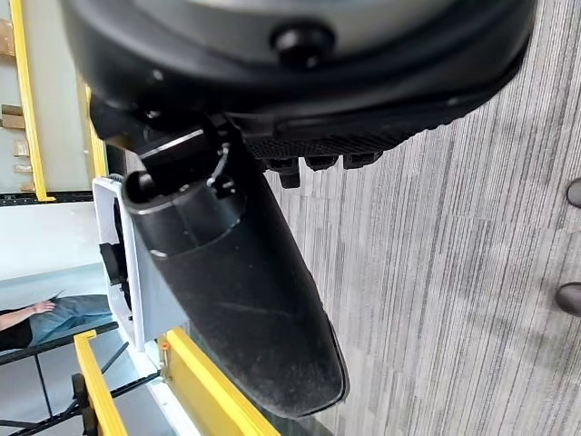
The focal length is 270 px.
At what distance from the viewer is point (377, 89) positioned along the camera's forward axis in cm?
5.2

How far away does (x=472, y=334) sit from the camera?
24.38 inches

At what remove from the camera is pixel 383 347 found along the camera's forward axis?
787 millimetres

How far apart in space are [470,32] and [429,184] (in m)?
0.656

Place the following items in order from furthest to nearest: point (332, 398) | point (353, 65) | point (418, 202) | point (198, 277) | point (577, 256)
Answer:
point (418, 202)
point (577, 256)
point (332, 398)
point (198, 277)
point (353, 65)

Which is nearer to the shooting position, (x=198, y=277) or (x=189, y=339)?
(x=198, y=277)

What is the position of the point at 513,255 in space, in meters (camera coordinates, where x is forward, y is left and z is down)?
(0.543, -0.443, 0.057)

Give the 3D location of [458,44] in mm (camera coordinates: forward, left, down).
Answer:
(47, -29, -31)

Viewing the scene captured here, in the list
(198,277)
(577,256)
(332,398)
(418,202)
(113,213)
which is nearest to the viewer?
(198,277)

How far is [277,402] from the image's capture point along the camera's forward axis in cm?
10.2

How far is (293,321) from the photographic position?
0.095 metres

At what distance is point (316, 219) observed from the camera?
35.70 inches

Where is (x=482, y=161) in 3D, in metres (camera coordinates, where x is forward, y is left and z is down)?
(0.547, -0.385, -0.131)

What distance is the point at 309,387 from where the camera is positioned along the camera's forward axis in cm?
10.0

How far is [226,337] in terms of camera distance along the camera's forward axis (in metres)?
0.088

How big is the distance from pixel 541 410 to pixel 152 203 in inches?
31.98

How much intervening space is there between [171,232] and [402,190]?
688 mm

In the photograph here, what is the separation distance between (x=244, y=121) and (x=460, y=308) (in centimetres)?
72.6

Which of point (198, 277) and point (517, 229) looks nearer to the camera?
point (198, 277)

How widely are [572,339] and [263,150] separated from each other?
2.333 feet

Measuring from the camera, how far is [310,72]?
0.049 meters

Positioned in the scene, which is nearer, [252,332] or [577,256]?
[252,332]

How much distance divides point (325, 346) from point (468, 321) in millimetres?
670
